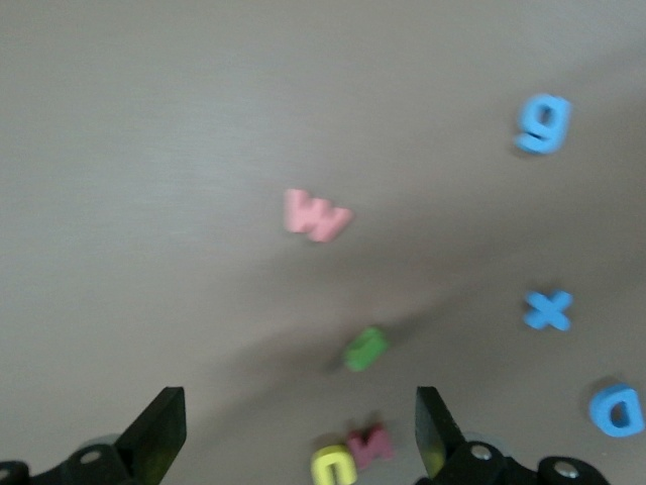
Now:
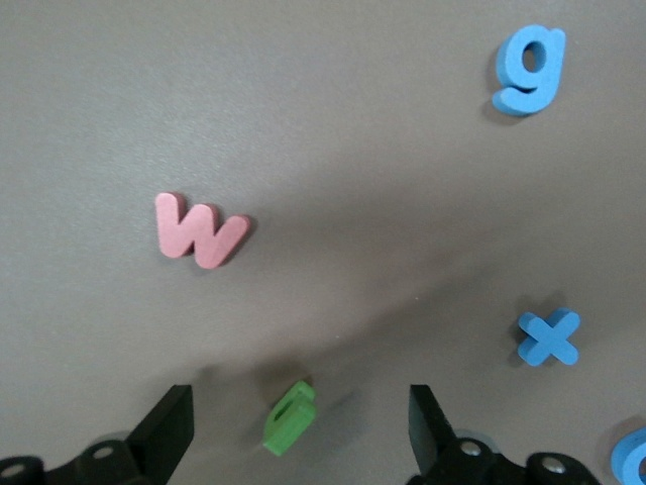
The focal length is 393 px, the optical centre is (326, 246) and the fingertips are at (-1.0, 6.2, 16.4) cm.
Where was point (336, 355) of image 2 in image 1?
[399, 310]
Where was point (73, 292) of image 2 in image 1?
[220, 250]
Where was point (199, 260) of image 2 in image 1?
[315, 235]
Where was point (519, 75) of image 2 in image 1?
[535, 126]
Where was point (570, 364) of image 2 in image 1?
[563, 330]
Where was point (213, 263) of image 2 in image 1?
[325, 238]
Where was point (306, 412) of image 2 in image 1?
[379, 344]
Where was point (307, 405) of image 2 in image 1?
[379, 340]
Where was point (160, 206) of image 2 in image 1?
[289, 197]
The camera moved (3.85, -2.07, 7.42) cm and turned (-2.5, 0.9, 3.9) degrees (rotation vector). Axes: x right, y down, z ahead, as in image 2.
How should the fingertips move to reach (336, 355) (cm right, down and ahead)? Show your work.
In image 1: (399, 310)
Lens distortion: small
With the camera's turn undone = (399, 310) rotated by (2.5, -0.9, -3.9) degrees = (396, 288)
Parallax in y = 288 - 355 = -67 px
Pixels from centre = 288 - 246 = 42 px
Depth = (focal length * move down - pixels from centre * move ahead) / parallax = (393 * (-2.07) - 42 * 7.42) / (-67) = (-813.51 - 311.64) / (-67) = -1125.15 / (-67) = 16.8 cm
Right of the camera = (x - centre x) * depth / focal length = (336 - 326) * 16.8 / 393 = 0.4 cm
Down from the camera = (y - centre y) * depth / focal length = (355 - 246) * 16.8 / 393 = 4.7 cm
From the fingertips = (right, down, depth) - fingertips = (0.4, 4.7, 16.8) - (-1.0, 6.2, 16.4) = (1.4, -1.5, 0.4) cm
Between the fingers? maybe
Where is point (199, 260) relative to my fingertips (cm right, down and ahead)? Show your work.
In image 1: (315, 235)
Lens distortion: small
With the camera's turn undone = (315, 235) rotated by (2.5, -0.9, -3.9) degrees = (307, 219)
Parallax in x = 307 - 199 = 108 px
Pixels from centre = 307 - 326 = -19 px
Depth = (focal length * move right - pixels from centre * move ahead) / parallax = (393 * 3.85 - (-19) * 7.42) / 108 = (1513.05 - (-140.98)) / 108 = 1654.03 / 108 = 15.3 cm
Right of the camera = (x - centre x) * depth / focal length = (199 - 326) * 15.3 / 393 = -4.9 cm
Down from the camera = (y - centre y) * depth / focal length = (260 - 246) * 15.3 / 393 = 0.5 cm
From the fingertips = (right, down, depth) - fingertips = (-4.9, 0.5, 15.3) - (-1.0, 6.2, 16.4) = (-3.9, -5.7, -1.1) cm
Between the fingers? no
